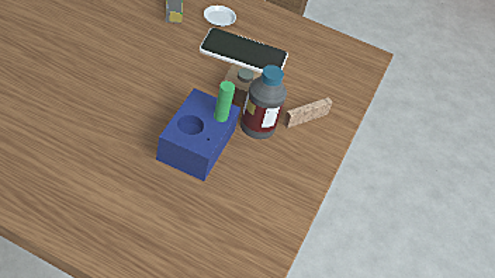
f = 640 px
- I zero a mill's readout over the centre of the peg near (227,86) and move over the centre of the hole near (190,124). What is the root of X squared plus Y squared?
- 4.7 cm
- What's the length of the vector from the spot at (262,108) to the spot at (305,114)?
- 9.9 cm
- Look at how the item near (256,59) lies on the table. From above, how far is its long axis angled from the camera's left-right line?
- 16°
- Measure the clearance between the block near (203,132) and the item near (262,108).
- 1.1 cm
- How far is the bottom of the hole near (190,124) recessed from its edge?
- 1.6 cm
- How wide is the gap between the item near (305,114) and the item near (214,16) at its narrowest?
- 22.7 cm
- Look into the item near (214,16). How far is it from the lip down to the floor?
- 0.7 cm
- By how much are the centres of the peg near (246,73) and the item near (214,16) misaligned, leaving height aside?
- 17.7 cm
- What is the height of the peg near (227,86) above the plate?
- 6.0 cm
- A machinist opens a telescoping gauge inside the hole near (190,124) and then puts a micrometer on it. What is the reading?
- 3.7 cm
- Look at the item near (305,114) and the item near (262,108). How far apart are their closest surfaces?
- 1.3 cm
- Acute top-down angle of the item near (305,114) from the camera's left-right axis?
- 32°
